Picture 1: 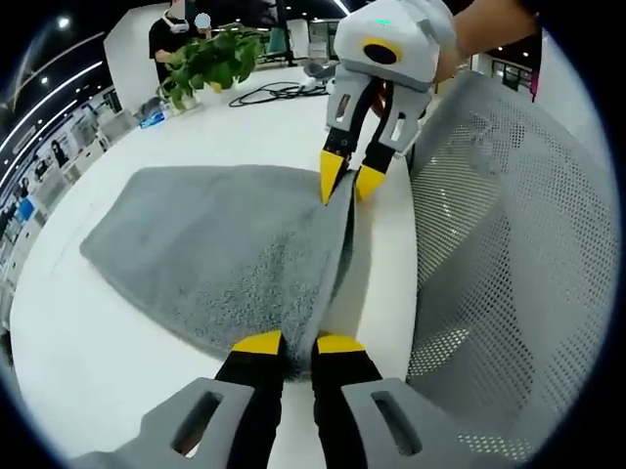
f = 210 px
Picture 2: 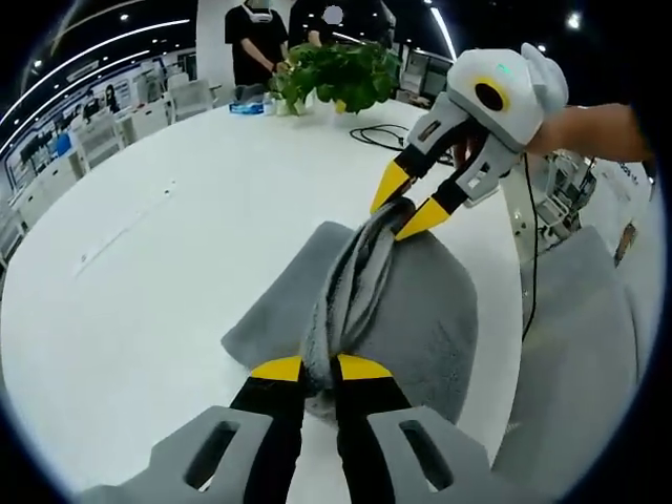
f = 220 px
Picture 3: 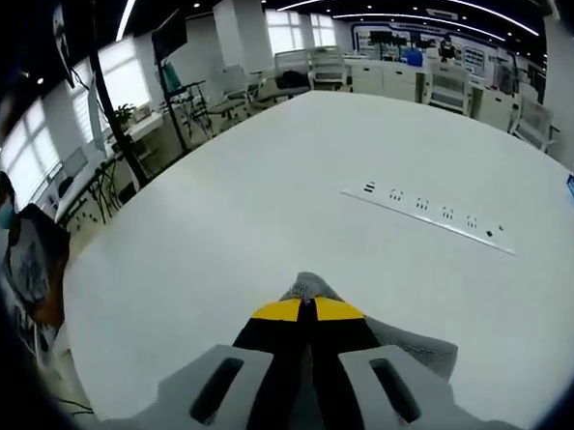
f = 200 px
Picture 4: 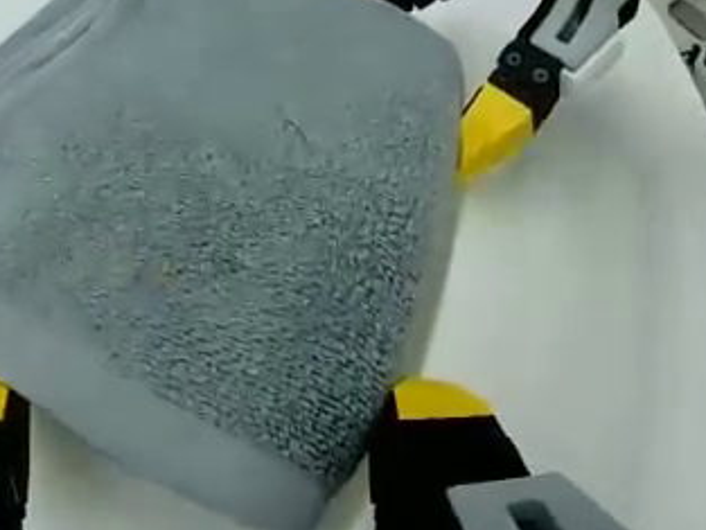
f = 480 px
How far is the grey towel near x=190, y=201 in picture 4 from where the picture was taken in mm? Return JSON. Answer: {"result_mm": 123}
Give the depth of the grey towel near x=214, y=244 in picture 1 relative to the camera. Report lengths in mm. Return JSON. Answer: {"result_mm": 162}
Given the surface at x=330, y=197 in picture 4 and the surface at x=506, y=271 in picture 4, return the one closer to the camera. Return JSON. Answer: {"result": "surface at x=330, y=197 in picture 4"}
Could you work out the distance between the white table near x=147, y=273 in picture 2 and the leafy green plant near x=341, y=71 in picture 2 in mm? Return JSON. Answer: {"result_mm": 625}
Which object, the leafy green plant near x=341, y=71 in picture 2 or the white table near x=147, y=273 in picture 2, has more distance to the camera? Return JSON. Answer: {"result": "leafy green plant"}
